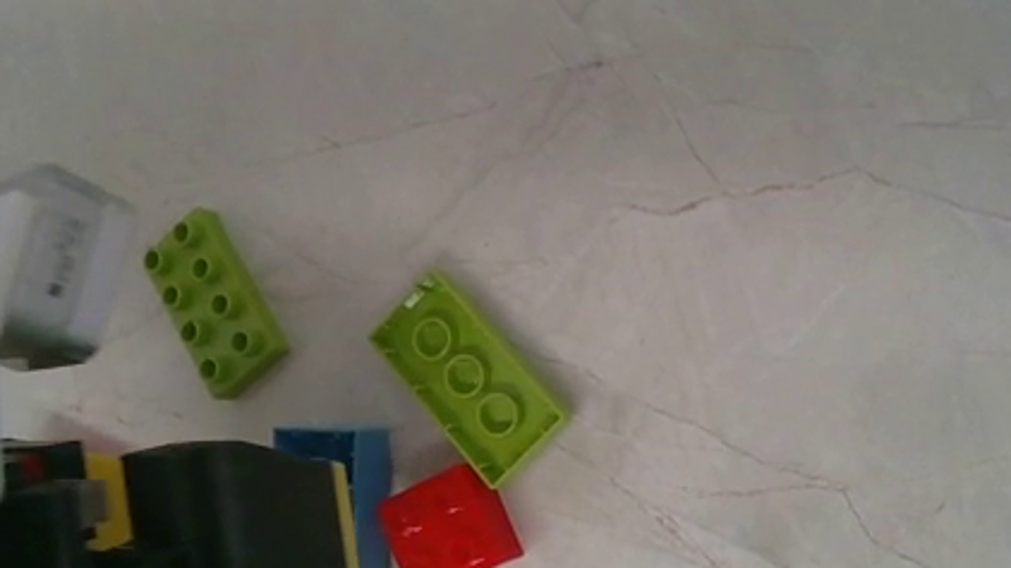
**The lime green lego at pixel (231, 331) is where the red lego at pixel (449, 528) has to end up. Which way does it move, left or right?**
Left.

**Is the lime green lego at pixel (231, 331) narrower than a width of 70 mm?**
Yes.

**Picture-wise, does getting the red lego at pixel (449, 528) to the lime green lego at pixel (231, 331) require moving it down or up?**
Up.

